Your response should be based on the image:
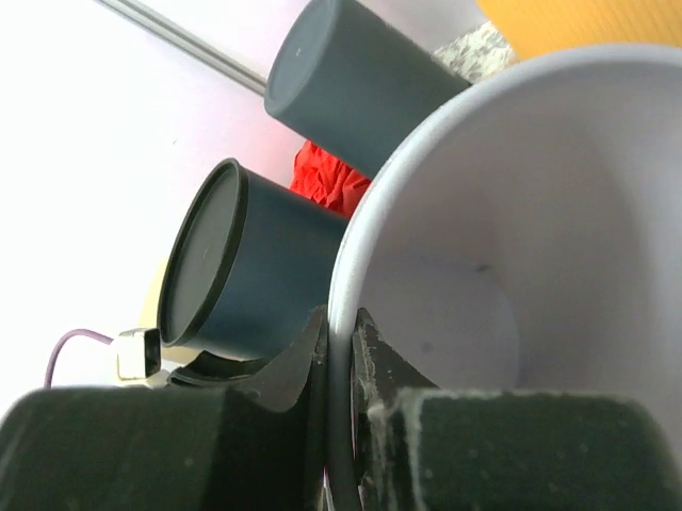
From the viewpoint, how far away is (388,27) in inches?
18.32

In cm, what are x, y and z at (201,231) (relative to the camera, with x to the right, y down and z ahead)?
(-18.7, -3.8, 54.6)

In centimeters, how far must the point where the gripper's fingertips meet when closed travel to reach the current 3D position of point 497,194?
8.4

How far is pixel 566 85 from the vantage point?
0.13 m

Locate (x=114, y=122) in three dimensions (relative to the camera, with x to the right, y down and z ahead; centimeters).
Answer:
(-42.4, -25.3, 76.0)

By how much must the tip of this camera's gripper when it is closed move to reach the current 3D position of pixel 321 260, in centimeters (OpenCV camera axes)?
(-2.6, -1.9, 32.6)

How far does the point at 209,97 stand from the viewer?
2.810ft

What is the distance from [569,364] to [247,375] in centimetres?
31.8

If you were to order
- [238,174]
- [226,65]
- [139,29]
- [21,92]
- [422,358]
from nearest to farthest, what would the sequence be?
1. [422,358]
2. [238,174]
3. [21,92]
4. [139,29]
5. [226,65]

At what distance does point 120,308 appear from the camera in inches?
30.30

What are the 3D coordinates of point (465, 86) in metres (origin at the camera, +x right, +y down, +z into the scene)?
(0.152, -0.220, 0.526)

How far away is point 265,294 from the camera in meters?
0.44

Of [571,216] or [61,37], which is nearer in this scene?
[571,216]

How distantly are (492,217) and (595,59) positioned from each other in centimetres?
7.5

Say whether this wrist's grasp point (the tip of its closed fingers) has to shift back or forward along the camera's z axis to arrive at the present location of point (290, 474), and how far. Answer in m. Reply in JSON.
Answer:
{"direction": "back", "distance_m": 0.098}

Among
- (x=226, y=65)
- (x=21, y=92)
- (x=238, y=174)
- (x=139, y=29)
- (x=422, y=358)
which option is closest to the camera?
(x=422, y=358)

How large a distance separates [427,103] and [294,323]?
294mm

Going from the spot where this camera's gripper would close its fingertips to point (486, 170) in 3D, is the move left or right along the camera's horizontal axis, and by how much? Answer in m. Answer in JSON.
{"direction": "right", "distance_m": 0.057}

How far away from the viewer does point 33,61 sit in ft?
2.27

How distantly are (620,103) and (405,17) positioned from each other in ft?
1.96

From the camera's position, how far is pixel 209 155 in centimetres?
85.8

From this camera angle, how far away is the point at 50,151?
2.314 ft

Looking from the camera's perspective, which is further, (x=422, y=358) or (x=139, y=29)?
(x=139, y=29)

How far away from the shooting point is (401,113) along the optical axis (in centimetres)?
47.3

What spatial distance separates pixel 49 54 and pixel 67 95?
0.07 meters

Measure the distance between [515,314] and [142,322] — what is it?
2.036 ft

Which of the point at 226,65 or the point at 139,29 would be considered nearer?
the point at 139,29
